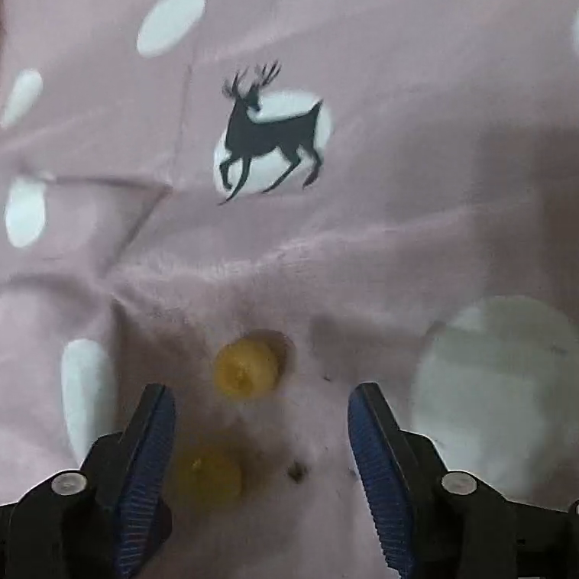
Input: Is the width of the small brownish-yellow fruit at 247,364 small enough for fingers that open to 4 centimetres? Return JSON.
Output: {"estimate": true}
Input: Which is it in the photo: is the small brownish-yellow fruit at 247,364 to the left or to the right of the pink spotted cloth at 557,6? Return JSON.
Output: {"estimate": "left"}
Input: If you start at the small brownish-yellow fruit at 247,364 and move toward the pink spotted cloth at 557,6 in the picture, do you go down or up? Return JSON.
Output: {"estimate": "up"}
